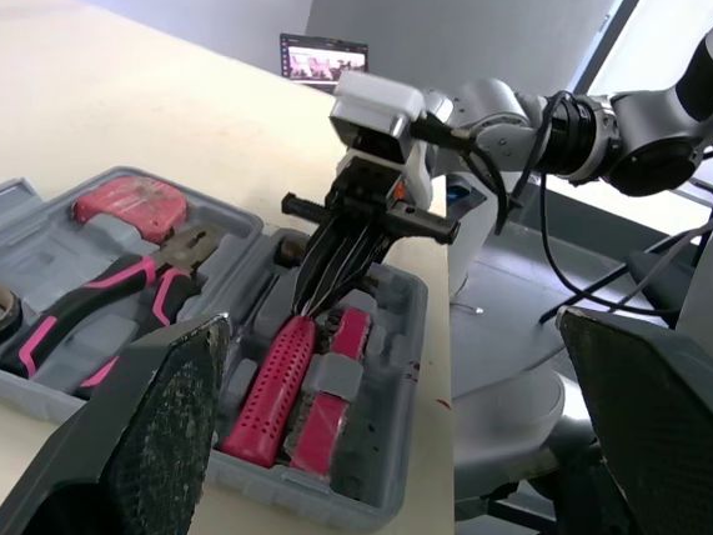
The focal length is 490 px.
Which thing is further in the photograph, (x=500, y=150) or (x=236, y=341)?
(x=500, y=150)

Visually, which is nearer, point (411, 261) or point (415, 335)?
point (415, 335)

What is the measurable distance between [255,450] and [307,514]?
0.112 ft

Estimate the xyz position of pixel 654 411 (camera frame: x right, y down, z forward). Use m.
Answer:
(0.044, 0.021, 0.072)

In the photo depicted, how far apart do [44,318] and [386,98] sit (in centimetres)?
19.2

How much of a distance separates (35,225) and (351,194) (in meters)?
0.184

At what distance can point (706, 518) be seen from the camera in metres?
0.062

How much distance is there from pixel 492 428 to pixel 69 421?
39.1 cm

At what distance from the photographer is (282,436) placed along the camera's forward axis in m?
0.221

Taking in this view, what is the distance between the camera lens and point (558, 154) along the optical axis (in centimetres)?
36.3

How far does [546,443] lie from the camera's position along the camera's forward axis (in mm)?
379

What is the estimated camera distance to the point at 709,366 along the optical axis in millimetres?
69

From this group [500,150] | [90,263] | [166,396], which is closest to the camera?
[166,396]

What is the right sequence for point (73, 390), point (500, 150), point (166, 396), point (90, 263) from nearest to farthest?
1. point (166, 396)
2. point (73, 390)
3. point (90, 263)
4. point (500, 150)

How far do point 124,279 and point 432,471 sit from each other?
0.186 metres

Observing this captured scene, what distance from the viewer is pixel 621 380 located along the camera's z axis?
0.082 metres

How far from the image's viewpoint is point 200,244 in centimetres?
30.4

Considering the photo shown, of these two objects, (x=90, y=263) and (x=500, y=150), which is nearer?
(x=90, y=263)

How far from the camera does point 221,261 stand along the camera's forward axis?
29.9cm

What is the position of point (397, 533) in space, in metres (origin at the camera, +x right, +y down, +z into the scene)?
(0.018, 0.115, 0.210)

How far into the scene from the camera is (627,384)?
80 millimetres

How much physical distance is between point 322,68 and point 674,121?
824mm

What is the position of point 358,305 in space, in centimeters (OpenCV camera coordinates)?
(0.2, 2.4, 30.8)
